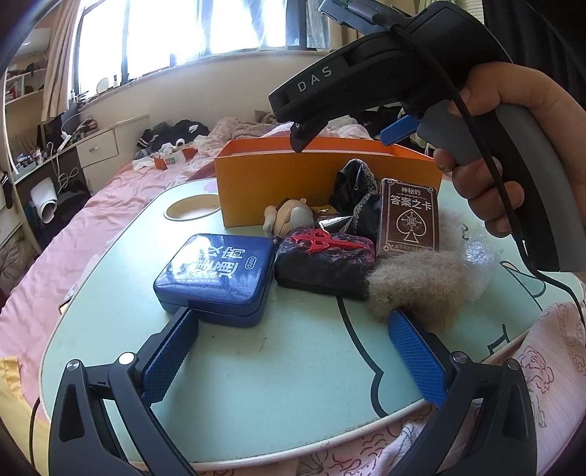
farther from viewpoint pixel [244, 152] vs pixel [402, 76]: pixel [244, 152]
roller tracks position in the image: Can't see any roller tracks
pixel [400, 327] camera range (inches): 3.6
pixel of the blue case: [216, 275]
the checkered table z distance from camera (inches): No checkered table in view
